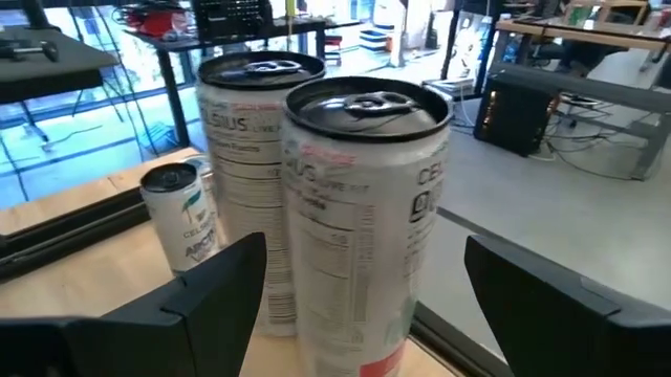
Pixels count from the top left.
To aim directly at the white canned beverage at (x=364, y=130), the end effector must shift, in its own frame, up.
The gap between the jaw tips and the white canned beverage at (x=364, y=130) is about 0.04m.
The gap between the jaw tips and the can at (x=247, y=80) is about 0.08m.
